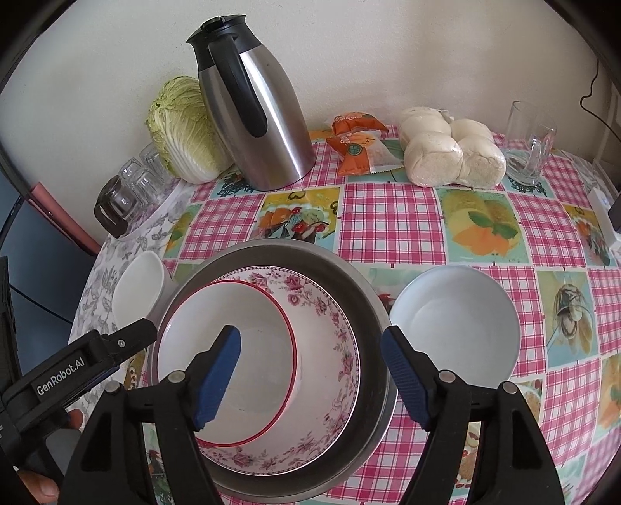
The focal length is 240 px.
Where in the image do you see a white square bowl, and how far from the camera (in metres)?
[139,287], 0.287 metres

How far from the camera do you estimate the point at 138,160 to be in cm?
53.5

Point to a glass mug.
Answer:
(527, 147)

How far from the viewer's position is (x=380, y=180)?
0.994 feet

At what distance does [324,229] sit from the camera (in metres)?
0.286

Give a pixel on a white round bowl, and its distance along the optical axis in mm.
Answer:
[453,325], 172 mm

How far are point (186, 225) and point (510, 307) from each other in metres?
0.447

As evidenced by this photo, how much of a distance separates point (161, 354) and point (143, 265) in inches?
7.61

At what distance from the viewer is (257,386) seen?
185 mm

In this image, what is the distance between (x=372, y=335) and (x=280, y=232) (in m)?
0.189

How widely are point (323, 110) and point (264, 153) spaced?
0.210 m

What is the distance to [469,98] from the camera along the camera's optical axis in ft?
0.975

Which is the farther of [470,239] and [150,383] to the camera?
[470,239]

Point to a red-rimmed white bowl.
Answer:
(252, 310)

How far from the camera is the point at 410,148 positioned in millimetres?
245

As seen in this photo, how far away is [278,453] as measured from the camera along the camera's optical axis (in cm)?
14.2

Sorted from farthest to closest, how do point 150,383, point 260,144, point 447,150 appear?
point 260,144, point 447,150, point 150,383

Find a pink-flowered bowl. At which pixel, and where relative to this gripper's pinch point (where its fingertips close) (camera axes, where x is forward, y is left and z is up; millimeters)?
[330, 338], offset (52, -16, -20)

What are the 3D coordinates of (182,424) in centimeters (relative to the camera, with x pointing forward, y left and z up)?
(5.0, 3.6, -4.5)

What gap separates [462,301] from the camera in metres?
0.173

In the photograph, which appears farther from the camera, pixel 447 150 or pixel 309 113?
pixel 309 113

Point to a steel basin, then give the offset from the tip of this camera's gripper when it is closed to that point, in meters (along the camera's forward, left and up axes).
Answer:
(280, 248), offset (0.084, 0.028, 0.053)

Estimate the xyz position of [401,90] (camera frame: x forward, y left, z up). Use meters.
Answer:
(0.334, -0.174, 0.334)
